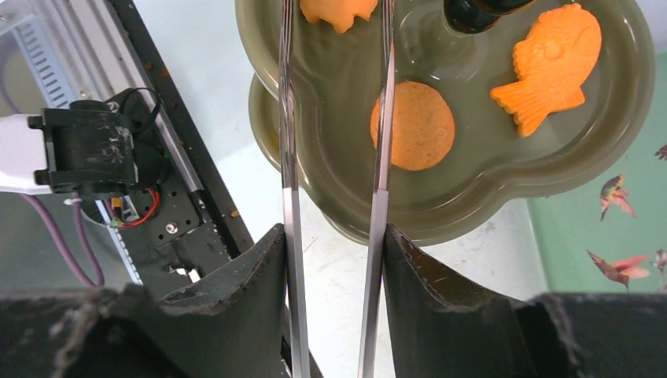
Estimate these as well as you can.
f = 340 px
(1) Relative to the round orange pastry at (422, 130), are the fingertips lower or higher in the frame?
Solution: lower
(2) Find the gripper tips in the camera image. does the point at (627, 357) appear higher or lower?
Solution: lower
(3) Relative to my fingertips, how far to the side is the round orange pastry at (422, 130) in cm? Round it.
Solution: 4 cm to the right
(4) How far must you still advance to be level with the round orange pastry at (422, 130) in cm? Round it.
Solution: 5 cm
